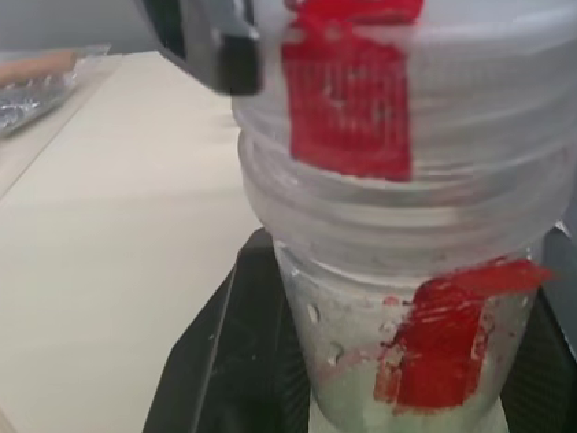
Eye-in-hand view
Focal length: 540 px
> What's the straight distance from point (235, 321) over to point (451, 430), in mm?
Approx. 30 mm.
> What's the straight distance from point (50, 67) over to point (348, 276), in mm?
Approx. 574 mm.
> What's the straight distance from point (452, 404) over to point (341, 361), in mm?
Approx. 14 mm.
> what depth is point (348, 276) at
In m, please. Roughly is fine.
Approx. 0.06 m.
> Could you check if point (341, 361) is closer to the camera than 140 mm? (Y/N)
Y.
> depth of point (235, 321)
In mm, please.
Approx. 62 mm.
